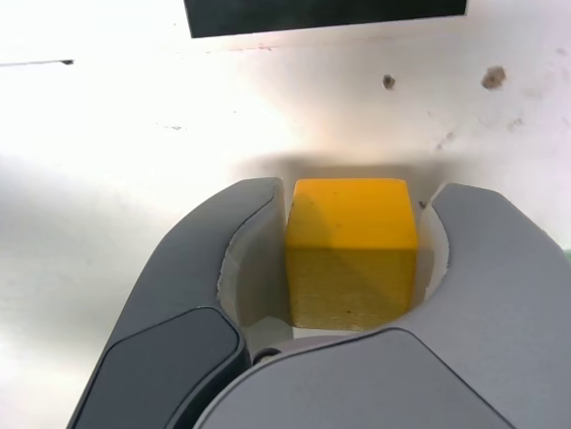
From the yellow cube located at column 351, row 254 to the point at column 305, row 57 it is 7.7 centimetres.
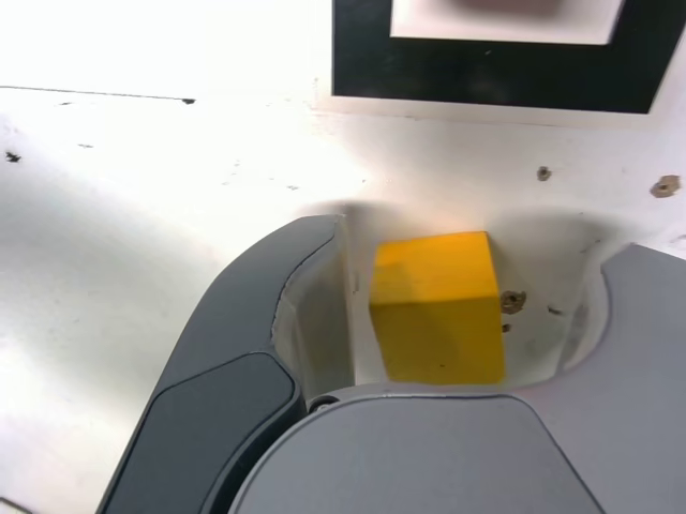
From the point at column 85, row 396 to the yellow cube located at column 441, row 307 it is 25.7 centimetres.
